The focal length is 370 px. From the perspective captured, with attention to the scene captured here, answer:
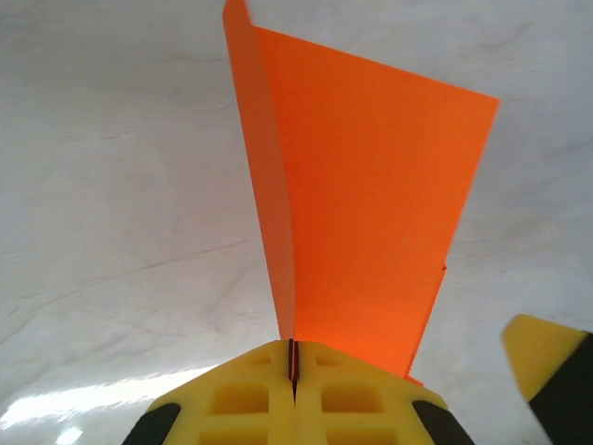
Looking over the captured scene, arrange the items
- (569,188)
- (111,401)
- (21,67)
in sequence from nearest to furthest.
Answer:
(21,67) → (111,401) → (569,188)

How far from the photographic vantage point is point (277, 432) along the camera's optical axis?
0.056m

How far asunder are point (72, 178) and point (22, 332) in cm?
9.1

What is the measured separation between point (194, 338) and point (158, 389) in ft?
0.126

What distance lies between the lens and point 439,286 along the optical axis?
318 millimetres

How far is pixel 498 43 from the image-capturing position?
0.328 meters

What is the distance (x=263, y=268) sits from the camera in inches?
10.03

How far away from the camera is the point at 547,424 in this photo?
13.6 cm

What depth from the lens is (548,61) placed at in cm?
35.5

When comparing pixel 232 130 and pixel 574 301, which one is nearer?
pixel 232 130

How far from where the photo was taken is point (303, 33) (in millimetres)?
255

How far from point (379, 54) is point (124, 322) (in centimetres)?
26.0

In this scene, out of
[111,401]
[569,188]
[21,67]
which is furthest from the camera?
[569,188]

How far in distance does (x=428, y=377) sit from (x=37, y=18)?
0.378 metres

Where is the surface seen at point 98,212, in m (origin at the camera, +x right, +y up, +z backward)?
(-0.116, 0.006, -0.213)

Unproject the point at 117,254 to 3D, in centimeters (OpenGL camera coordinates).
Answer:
(-10.8, -1.9, -21.9)

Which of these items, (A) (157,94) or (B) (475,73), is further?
(B) (475,73)

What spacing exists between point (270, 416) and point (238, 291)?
0.194 m

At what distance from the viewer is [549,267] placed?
0.378 m

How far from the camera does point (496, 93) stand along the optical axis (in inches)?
13.04

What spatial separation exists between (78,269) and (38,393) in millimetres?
74

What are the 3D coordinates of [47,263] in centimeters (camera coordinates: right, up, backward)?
(-14.2, -2.3, -20.5)

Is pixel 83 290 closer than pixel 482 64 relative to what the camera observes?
Yes
